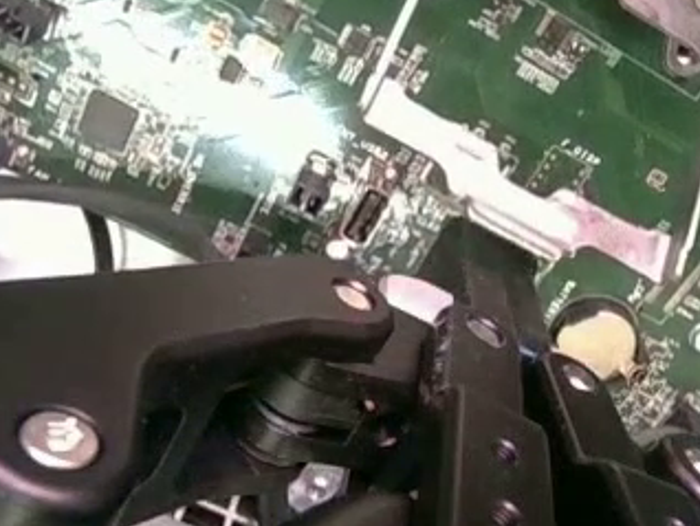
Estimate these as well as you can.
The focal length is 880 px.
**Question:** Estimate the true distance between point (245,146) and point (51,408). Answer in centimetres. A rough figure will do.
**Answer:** 13 cm

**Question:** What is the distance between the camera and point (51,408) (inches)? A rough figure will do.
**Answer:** 3 in

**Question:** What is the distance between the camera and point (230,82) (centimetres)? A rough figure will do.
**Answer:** 19 cm

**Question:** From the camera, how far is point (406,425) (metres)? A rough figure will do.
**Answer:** 0.12 m

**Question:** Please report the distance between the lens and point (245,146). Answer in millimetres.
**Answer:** 199 mm

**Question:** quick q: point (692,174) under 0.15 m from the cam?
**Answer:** no

